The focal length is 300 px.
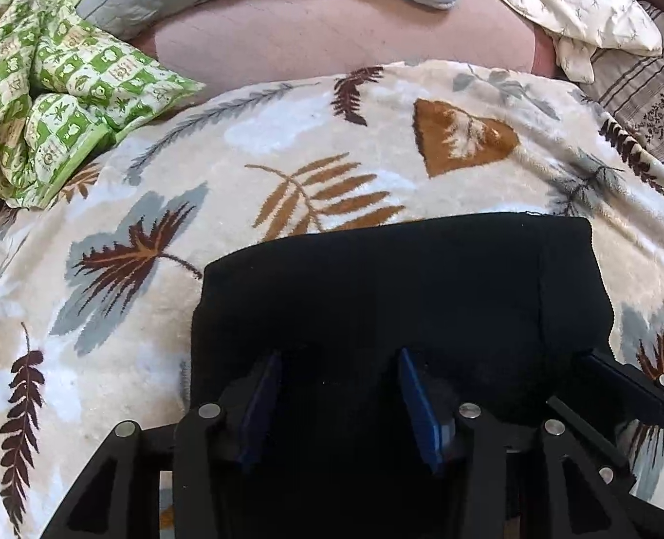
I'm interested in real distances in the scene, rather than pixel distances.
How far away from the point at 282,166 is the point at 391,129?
0.348 feet

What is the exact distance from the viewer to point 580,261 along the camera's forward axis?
4.35 inches

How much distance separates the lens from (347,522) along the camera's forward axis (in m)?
0.080

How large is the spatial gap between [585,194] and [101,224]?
43.1 centimetres

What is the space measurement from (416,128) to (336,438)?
0.836ft

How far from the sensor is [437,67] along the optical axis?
32.8 centimetres

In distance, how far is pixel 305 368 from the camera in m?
0.111

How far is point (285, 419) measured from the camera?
0.103 m

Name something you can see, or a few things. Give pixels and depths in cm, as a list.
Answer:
- folded pants [403,298]: 11.6 cm

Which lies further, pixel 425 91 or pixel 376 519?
pixel 425 91

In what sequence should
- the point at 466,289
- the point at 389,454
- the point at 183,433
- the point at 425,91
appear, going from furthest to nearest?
the point at 425,91 > the point at 466,289 > the point at 389,454 > the point at 183,433

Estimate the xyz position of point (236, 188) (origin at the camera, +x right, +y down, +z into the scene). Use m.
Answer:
(-0.073, -0.063, 0.217)

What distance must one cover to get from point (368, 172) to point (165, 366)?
0.189 m

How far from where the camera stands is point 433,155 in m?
0.225

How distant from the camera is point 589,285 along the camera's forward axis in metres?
0.106

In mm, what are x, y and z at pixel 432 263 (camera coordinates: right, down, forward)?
(42, -2, 120)

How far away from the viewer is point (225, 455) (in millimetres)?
60

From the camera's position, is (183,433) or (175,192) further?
(175,192)
